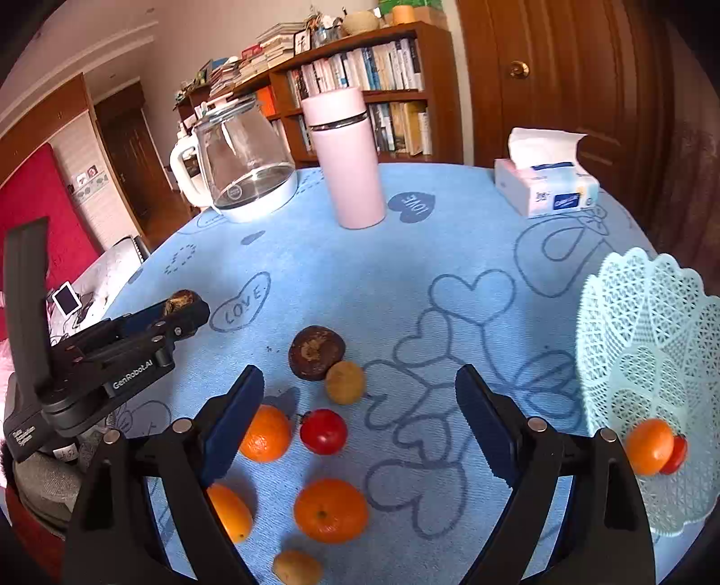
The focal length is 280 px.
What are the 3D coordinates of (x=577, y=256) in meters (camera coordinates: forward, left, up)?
(0.215, -0.225, 0.039)

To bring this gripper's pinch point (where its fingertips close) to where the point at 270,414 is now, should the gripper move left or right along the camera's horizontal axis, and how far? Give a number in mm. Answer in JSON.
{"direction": "left", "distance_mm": 54}

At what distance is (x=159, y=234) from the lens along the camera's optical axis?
265.1cm

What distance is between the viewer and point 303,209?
1.254 ft

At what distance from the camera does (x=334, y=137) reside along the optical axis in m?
0.245

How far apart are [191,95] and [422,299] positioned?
2.694 metres

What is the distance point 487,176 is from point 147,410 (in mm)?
521

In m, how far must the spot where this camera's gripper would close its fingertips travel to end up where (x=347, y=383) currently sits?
0.044

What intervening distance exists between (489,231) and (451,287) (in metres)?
0.099

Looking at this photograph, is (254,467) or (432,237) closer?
(254,467)

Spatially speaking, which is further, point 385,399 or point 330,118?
point 330,118

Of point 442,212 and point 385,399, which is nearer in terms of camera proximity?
point 385,399

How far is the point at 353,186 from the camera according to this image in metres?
0.286

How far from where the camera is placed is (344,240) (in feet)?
1.009

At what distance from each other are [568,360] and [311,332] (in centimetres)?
19.3

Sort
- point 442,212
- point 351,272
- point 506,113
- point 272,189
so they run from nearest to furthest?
point 351,272 → point 442,212 → point 272,189 → point 506,113

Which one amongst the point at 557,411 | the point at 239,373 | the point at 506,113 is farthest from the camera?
the point at 506,113

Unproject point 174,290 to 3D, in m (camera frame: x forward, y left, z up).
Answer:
(0.309, 0.242, 0.006)

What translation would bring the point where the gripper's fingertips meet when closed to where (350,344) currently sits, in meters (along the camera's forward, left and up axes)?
(0.081, 0.006, -0.002)

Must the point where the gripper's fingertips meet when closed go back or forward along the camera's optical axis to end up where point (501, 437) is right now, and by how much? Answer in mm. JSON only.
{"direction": "back", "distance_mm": 61}

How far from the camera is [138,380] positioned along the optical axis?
0.326ft

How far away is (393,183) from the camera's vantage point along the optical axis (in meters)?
0.389

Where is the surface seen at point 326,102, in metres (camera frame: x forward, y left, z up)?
(0.217, 0.029, 0.183)

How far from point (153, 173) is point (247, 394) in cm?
543.7

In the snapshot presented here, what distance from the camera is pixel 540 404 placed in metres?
0.142

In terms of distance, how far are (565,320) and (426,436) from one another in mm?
145

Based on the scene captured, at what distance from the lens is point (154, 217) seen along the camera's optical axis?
10.786 feet
